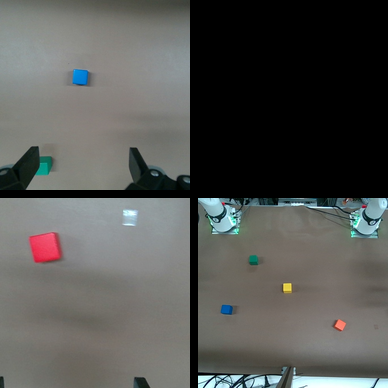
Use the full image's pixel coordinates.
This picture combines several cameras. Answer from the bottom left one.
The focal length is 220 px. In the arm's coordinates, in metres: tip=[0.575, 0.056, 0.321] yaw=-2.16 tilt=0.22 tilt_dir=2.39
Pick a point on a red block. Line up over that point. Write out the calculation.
Red block: at (44, 248)
Going straight down, the gripper lands at: (83, 281)
Gap right in the image ≈ -0.071 m
Gap up in the image ≈ 0.077 m
Image right, in the arm's axes = (cos(yaw), sin(yaw)) = (cos(-2.16), sin(-2.16)) = (-0.556, -0.831)
Image up, in the arm's axes = (-sin(yaw), cos(yaw)) = (0.831, -0.556)
Move = gap right · image right + gap up · image up = -0.071 · (-0.556, -0.831) + 0.077 · (0.831, -0.556) = (0.103, 0.016) m
New position = tip + move = (0.575, 0.056) + (0.103, 0.016) = (0.678, 0.072) m
Length of the move = √(0.103² + 0.016²) = 0.104 m
Already lined up (within 0.02 m)? 0.104 ≥ 0.02, so no
